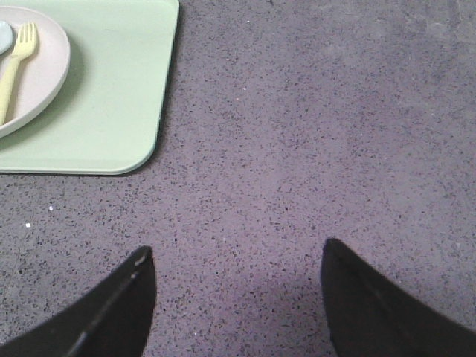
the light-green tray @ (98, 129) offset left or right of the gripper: left: 14 cm
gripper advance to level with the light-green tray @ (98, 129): 25 cm
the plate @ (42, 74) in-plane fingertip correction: left: 21 cm, up: 3 cm
